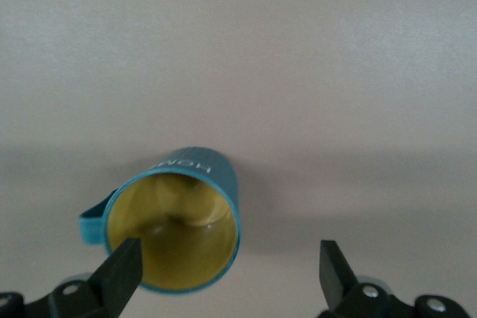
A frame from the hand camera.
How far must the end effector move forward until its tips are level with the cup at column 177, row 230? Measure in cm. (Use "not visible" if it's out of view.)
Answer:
9.7 cm.
